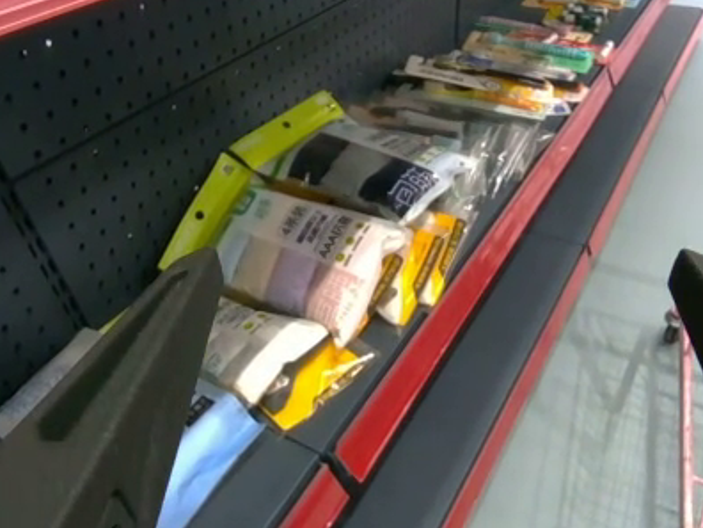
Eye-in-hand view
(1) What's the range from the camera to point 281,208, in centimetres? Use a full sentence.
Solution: In camera coordinates, point 281,208 has a depth of 61.7 cm.
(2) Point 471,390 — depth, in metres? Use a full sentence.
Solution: The camera sees point 471,390 at a depth of 0.980 m.
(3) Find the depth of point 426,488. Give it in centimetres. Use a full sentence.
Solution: From the lens, point 426,488 is about 86.3 cm away.
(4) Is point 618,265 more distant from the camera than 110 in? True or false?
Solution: false
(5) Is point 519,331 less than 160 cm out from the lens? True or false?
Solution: true
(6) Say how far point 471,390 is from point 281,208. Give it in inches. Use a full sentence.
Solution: Measured in 3D, the distance from point 471,390 to point 281,208 is 20.9 in.
